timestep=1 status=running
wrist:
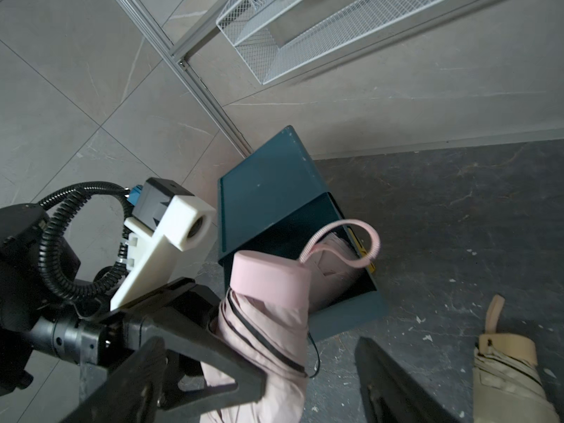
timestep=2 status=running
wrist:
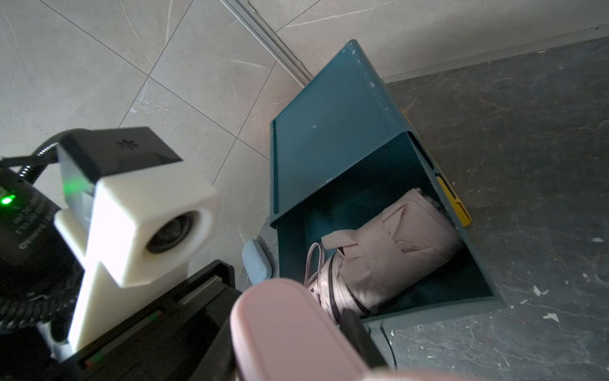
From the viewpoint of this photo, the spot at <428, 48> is 49.2cm away.
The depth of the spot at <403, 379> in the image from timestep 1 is 7.3cm.
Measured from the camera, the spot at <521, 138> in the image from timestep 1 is 45.5cm away.
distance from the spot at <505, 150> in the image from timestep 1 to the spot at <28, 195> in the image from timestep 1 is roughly 95.9cm
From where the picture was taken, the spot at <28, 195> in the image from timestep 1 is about 47.8cm away.
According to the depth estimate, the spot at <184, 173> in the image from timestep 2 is 8.0cm from the camera.
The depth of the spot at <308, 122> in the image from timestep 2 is 32.5cm.
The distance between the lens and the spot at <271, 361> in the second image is 6.5cm.
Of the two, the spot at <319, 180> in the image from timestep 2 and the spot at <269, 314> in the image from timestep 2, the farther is the spot at <319, 180> in the image from timestep 2.
